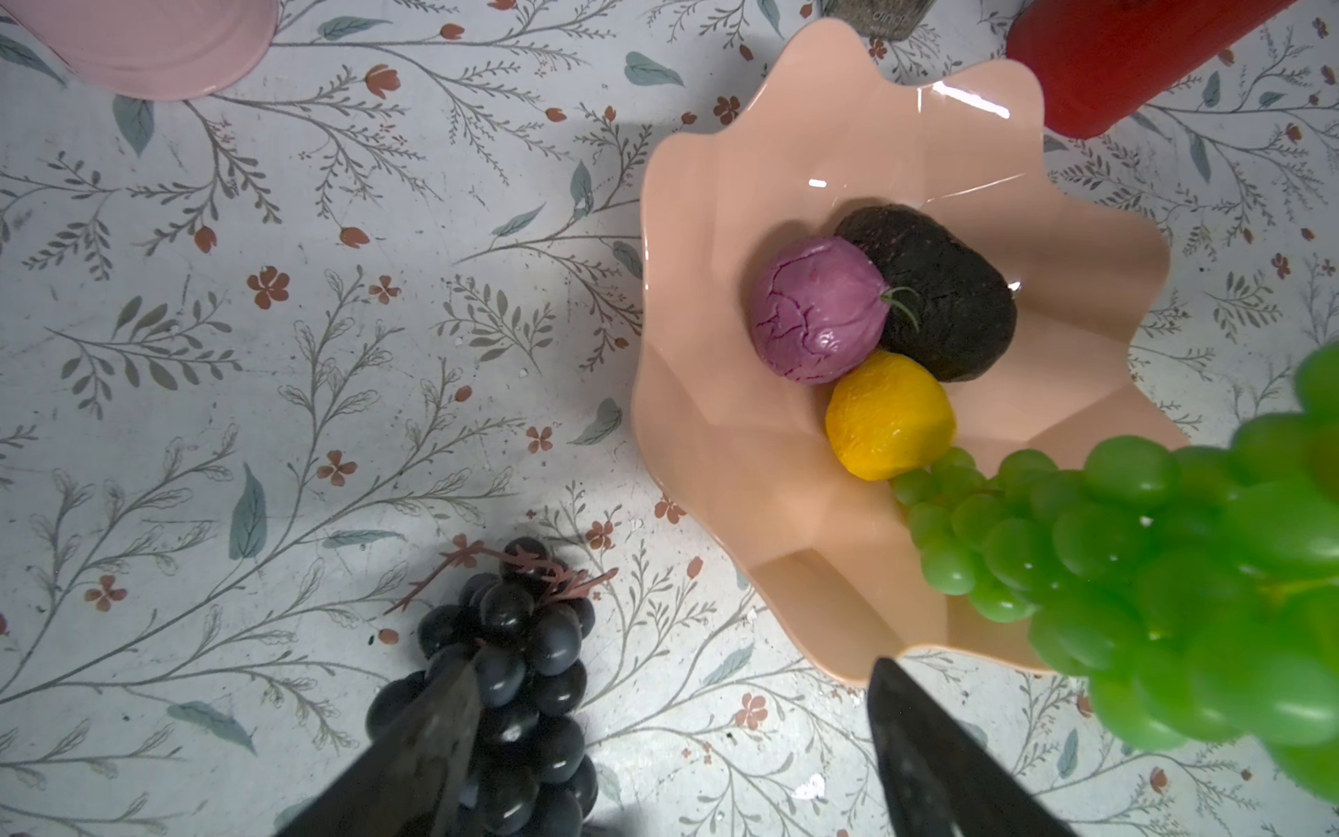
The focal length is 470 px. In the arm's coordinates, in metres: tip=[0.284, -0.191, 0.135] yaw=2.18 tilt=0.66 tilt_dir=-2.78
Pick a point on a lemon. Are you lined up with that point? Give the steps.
Lemon: at (890, 411)
Where the gripper would land if lowered vertically: (612, 588)
Gap right in the picture ≈ 0.108 m
Gap up in the picture ≈ 0.070 m
Picture right, in the arm's axes = (cos(yaw), sin(yaw)) = (cos(2.18), sin(2.18)) = (-0.572, 0.820)
Picture up, in the arm's axes = (-sin(yaw), cos(yaw)) = (-0.820, -0.572)
Move = gap right × picture right + gap up × picture up = 0.108 × (-0.572, 0.820) + 0.070 × (-0.820, -0.572) = (-0.119, 0.049) m
Goal = tip + move = (0.284, -0.191) + (-0.119, 0.049) = (0.165, -0.142) m
Distance to move = √((-0.119)² + 0.049²) = 0.129 m
Lined up (within 0.02 m)? 0.129 ≥ 0.02, so no
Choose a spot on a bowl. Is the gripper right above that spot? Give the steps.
Bowl: at (839, 141)
Where the gripper would land if lowered vertically: (612, 588)
Gap right in the picture ≈ 0.099 m
Gap up in the picture ≈ 0.191 m
Picture right, in the arm's axes = (cos(yaw), sin(yaw)) = (cos(2.18), sin(2.18)) = (-0.572, 0.820)
Picture up, in the arm's axes = (-sin(yaw), cos(yaw)) = (-0.820, -0.572)
Move = gap right × picture right + gap up × picture up = 0.099 × (-0.572, 0.820) + 0.191 × (-0.820, -0.572) = (-0.213, -0.028) m
Goal = tip + move = (0.284, -0.191) + (-0.213, -0.028) = (0.071, -0.219) m
Distance to move = √((-0.213)² + (-0.028)²) = 0.215 m
Lined up (within 0.02 m)? 0.215 ≥ 0.02, so no
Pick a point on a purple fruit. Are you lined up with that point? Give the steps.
Purple fruit: at (820, 303)
Where the gripper would land if lowered vertically: (612, 588)
Gap right in the picture ≈ 0.076 m
Gap up in the picture ≈ 0.108 m
Picture right, in the arm's axes = (cos(yaw), sin(yaw)) = (cos(2.18), sin(2.18)) = (-0.572, 0.820)
Picture up, in the arm's axes = (-sin(yaw), cos(yaw)) = (-0.820, -0.572)
Move = gap right × picture right + gap up × picture up = 0.076 × (-0.572, 0.820) + 0.108 × (-0.820, -0.572) = (-0.132, 0.001) m
Goal = tip + move = (0.284, -0.191) + (-0.132, 0.001) = (0.152, -0.190) m
Distance to move = √((-0.132)² + 0.001²) = 0.132 m
Lined up (within 0.02 m)? 0.132 ≥ 0.02, so no
